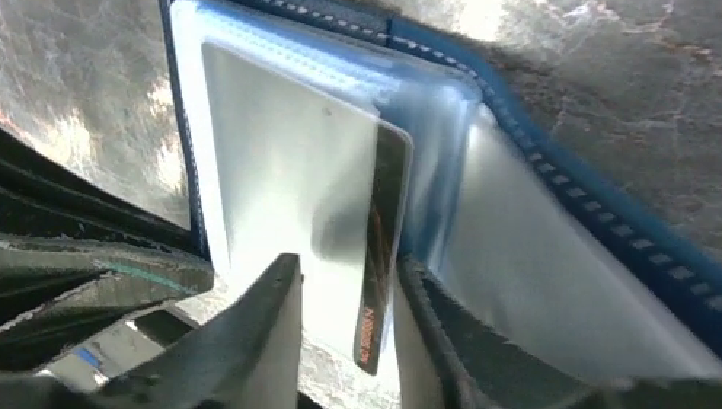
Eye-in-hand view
Point column 262, row 328 is less than 0.19 m from camera, true? Format: JSON
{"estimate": true}
What's the distance from my viewpoint to point column 686, row 277 in m? Format: JSON
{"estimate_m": 0.113}
What depth would a depth sensor at the camera report for point column 168, row 371 in m? Format: JSON
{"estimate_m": 0.078}
Find the real distance, not the image one, between point column 686, row 277 and point column 617, row 280. I need it in m. Format: JSON
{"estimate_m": 0.012}
Would point column 60, row 338 be farther from the viewpoint than point column 398, row 217? Format: JSON
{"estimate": true}
Calculate the distance from point column 398, row 217 to point column 176, row 56. I need it in m. Format: JSON
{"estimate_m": 0.068}
For this image, determine the depth of point column 176, row 56. I need it in m. Format: JSON
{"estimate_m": 0.152}
